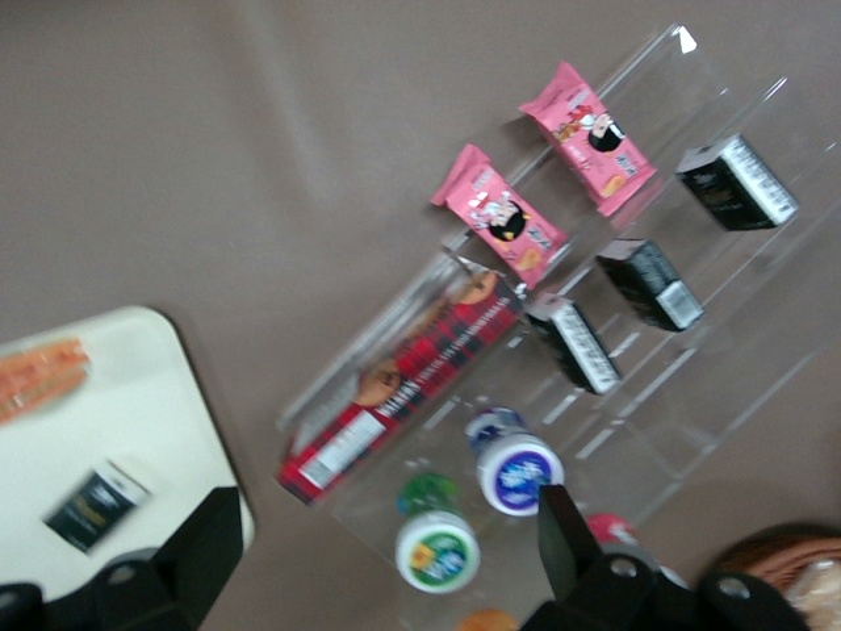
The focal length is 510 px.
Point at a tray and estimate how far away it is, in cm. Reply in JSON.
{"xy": [117, 408], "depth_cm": 48.5}
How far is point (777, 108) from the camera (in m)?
0.496
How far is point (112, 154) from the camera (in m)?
0.451
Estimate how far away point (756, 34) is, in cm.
48.3
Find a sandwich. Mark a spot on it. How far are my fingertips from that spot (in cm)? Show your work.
Where the fingertips would meet: pixel (394, 490), depth: about 15.5 cm
Sandwich: pixel (40, 375), depth: about 44.9 cm
Ahead = object depth - fingertip depth = 44.9 - 15.5 = 29.4 cm
Right of the fingertips: about -33.6 cm
Down from the fingertips: about 0.0 cm
Straight-line distance = sqrt(ahead^2 + right^2 + down^2) = sqrt(29.4^2 + (-33.6)^2 + 0.0^2) = 44.6 cm
